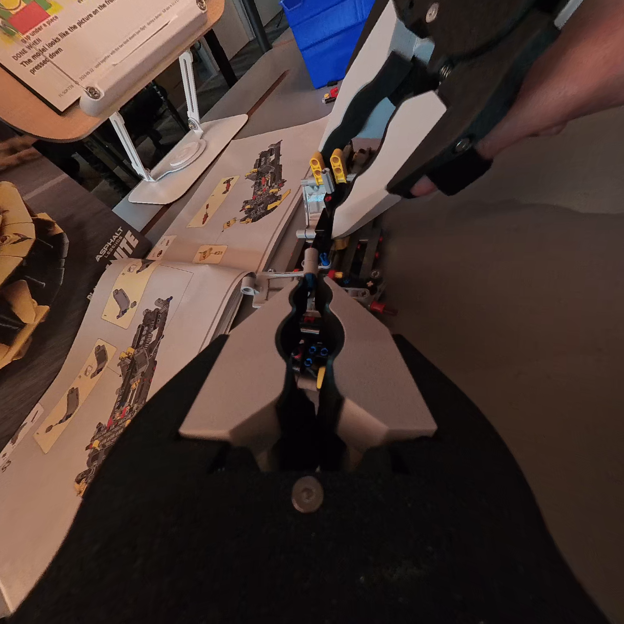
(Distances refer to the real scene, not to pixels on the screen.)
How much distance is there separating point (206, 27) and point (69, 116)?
22.3cm

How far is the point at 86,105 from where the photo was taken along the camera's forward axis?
28.0cm

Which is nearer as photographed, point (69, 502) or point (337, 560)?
point (337, 560)

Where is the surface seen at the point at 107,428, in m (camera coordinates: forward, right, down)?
(0.215, -0.168, 0.096)

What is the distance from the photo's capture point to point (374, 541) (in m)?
0.044

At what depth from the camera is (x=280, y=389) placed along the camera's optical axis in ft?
0.246

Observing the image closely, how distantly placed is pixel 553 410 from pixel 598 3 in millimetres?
162

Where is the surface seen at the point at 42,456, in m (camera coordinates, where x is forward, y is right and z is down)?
(0.227, -0.233, 0.125)

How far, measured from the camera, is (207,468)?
57mm

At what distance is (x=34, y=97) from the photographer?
265 mm

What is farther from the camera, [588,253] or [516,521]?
[588,253]

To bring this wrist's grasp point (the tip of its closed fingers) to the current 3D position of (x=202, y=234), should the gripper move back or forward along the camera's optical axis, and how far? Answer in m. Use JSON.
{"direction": "forward", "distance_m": 0.155}

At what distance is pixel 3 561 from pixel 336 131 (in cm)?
38.3

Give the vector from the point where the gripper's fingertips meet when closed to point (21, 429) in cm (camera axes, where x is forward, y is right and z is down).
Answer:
(10.2, -28.2, 12.9)

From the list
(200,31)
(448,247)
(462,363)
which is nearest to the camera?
(462,363)

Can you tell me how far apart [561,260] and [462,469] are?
16.3 centimetres

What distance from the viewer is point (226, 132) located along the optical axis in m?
0.455

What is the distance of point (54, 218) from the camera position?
262mm

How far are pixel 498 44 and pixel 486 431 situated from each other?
12.9 cm

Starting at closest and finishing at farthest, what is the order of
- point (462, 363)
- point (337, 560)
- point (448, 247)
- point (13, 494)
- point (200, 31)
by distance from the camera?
point (337, 560) < point (462, 363) < point (448, 247) < point (13, 494) < point (200, 31)

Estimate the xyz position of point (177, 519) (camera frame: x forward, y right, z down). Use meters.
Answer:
(0.046, -0.024, 0.037)

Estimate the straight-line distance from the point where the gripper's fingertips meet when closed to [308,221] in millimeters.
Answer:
98

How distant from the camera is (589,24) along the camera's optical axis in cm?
9.8

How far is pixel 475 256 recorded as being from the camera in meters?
0.175

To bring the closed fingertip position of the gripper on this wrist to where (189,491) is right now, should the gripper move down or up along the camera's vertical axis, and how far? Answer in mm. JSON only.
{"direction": "down", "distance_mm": 49}

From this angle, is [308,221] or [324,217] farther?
[308,221]

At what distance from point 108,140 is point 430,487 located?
2.215 m
